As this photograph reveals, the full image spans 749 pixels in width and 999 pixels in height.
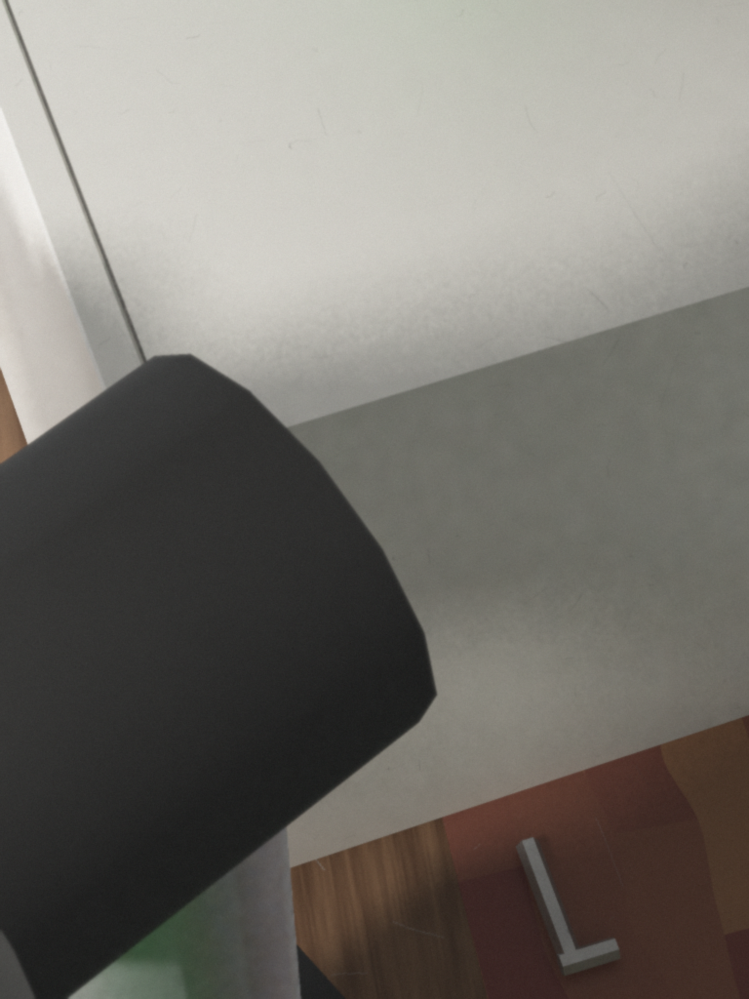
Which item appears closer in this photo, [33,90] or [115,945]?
[115,945]

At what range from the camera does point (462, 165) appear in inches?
34.71

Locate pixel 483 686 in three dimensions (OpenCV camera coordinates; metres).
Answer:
(0.038, 0.066, 1.030)

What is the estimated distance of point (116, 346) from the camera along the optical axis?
33.39 inches

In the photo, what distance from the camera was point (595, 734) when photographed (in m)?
1.102

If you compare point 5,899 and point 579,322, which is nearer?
point 5,899

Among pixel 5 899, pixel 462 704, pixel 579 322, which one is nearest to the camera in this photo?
pixel 5 899

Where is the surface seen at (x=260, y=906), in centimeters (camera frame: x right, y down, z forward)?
(-2.8, 10.1, 72.4)

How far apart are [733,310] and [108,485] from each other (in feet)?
0.966

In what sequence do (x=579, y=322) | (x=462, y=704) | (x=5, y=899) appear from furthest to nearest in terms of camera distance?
(x=462, y=704) > (x=579, y=322) > (x=5, y=899)

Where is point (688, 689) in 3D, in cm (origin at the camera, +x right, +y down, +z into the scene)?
(11.8, 7.1, 109.7)

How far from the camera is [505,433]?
2.895 feet

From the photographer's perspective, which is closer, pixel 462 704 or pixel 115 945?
pixel 115 945

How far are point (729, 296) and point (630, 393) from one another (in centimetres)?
4.8

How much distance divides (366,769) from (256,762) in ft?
1.408

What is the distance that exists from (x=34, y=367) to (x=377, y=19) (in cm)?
21.2

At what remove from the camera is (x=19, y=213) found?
924 millimetres

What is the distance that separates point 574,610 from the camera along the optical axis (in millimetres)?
1004

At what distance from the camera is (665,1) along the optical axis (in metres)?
0.914

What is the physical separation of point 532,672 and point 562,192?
0.221m

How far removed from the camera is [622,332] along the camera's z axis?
2.808 feet

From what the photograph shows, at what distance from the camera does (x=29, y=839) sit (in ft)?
1.978

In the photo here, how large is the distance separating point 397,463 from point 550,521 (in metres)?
0.085
